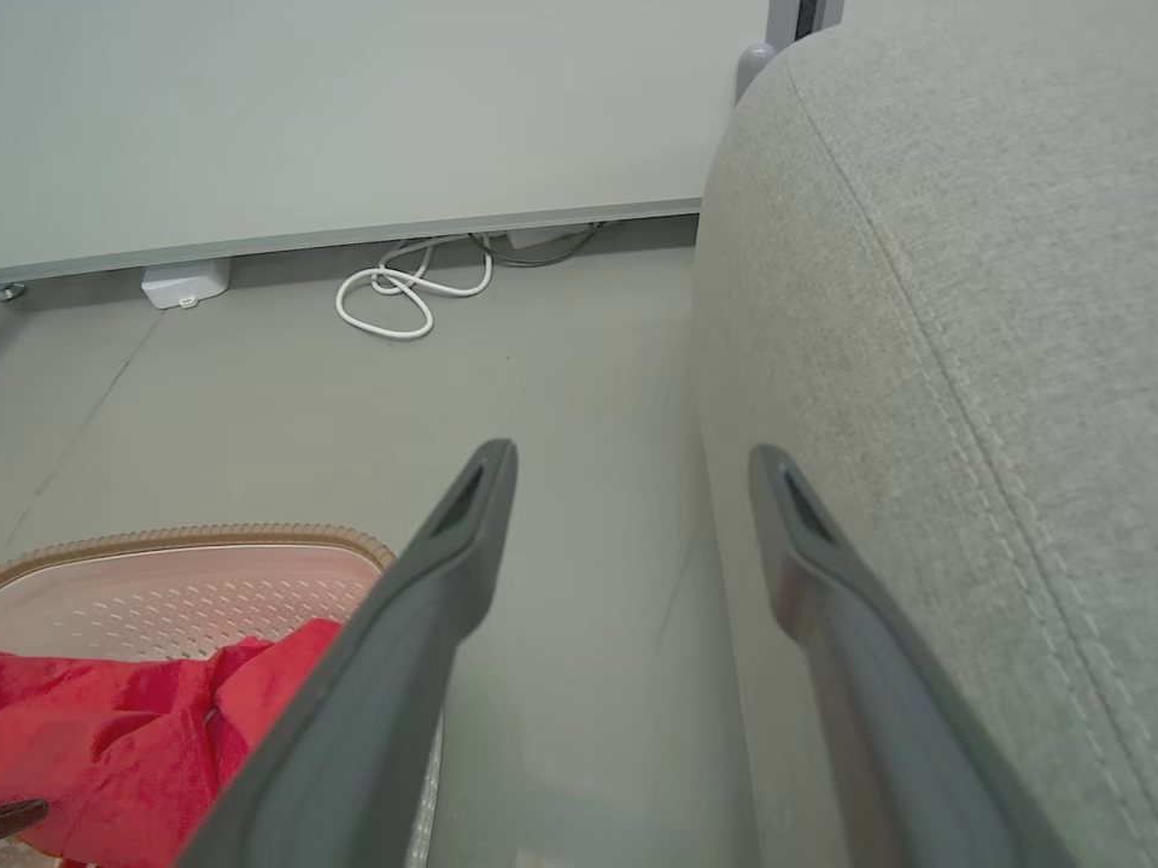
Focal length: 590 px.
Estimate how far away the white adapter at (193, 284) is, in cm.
68.6
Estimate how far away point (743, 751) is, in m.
0.404
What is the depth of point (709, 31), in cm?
56.4
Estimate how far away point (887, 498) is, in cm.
16.2
